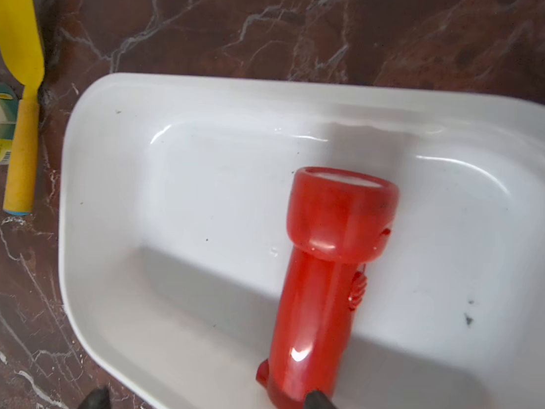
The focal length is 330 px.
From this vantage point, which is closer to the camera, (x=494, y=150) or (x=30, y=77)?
(x=494, y=150)

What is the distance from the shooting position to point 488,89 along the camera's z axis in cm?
16.8

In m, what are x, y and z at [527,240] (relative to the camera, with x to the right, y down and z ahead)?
(0.104, 0.014, 0.167)

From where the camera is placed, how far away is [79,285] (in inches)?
8.23

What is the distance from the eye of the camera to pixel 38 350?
1.093 ft

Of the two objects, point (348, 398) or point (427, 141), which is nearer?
point (427, 141)

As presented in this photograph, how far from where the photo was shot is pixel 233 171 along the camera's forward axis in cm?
21.5

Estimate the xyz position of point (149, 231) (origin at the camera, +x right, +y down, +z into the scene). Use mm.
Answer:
(-98, 20, 248)

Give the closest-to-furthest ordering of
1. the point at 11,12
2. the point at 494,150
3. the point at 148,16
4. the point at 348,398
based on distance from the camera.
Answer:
the point at 494,150 < the point at 348,398 < the point at 148,16 < the point at 11,12

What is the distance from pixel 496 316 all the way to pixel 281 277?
0.329 feet

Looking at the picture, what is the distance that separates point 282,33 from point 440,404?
19.8 cm

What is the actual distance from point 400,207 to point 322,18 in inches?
3.95

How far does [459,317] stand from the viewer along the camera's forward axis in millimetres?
177

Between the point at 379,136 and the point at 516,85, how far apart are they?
0.053 metres

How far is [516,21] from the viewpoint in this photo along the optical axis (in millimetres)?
162

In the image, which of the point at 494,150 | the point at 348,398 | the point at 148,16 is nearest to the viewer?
the point at 494,150

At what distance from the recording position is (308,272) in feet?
0.544

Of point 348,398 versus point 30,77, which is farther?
point 30,77

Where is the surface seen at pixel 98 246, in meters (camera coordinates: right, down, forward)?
(-0.127, 0.029, 0.222)

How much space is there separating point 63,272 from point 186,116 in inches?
5.11

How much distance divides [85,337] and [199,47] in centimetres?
19.2

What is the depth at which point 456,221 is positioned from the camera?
0.175 m

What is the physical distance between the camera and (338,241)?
15.4 centimetres
